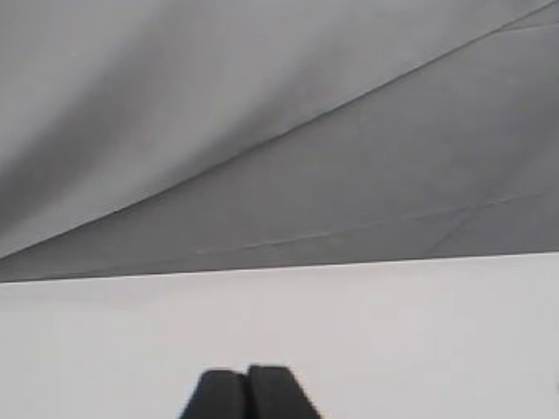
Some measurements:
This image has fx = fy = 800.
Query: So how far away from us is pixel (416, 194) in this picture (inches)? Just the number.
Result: 29.6
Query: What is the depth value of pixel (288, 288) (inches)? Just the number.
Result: 18.0
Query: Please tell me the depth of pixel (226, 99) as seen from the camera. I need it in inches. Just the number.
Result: 27.7
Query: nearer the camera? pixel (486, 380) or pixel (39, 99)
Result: pixel (486, 380)
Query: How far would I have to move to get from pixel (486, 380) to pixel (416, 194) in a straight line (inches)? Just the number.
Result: 15.8
